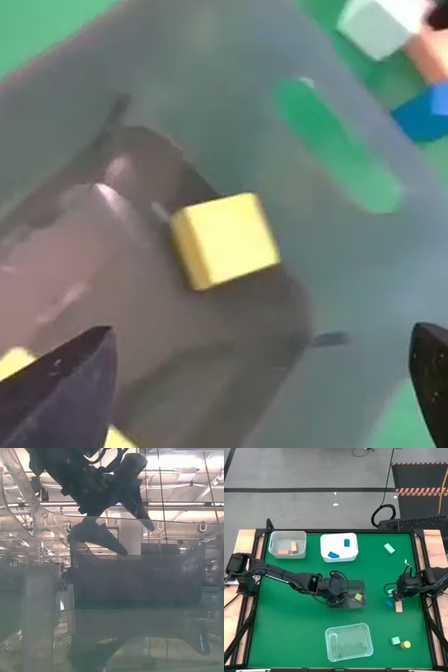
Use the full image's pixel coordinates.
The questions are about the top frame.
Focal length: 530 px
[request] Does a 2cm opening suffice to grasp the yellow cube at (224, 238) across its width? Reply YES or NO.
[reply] NO.
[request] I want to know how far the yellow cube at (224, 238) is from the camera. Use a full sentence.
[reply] Looking through the camera, the yellow cube at (224, 238) is about 198mm away.
